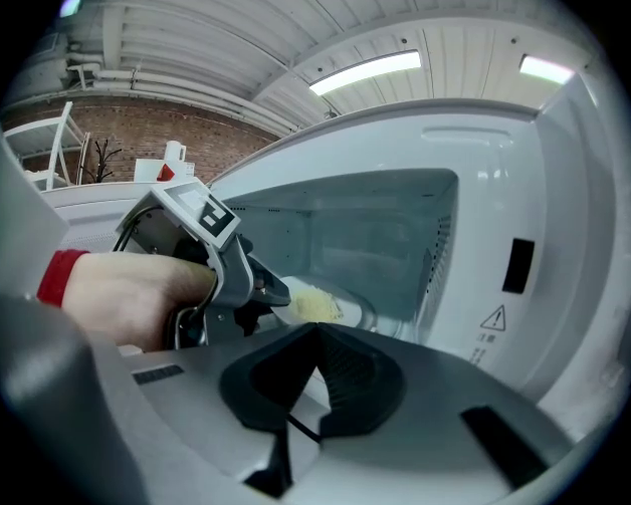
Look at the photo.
The surface at 295,117 further away than the surface at 239,121?
A. Yes B. No
Answer: A
depth of the surface at 288,250
I need it in meters. Roughly is fine.
Answer: 0.4 m.
What's the distance from my viewpoint to the surface at 293,253?
A. 0.4 m B. 0.1 m C. 0.2 m D. 0.7 m
Answer: A
What is the true 3D distance from the surface at 295,117 to the surface at 239,121?
A. 0.5 m B. 1.0 m
Answer: B
depth of the surface at 302,112
A. 8.8 m B. 1.9 m C. 0.9 m D. 4.1 m
Answer: B
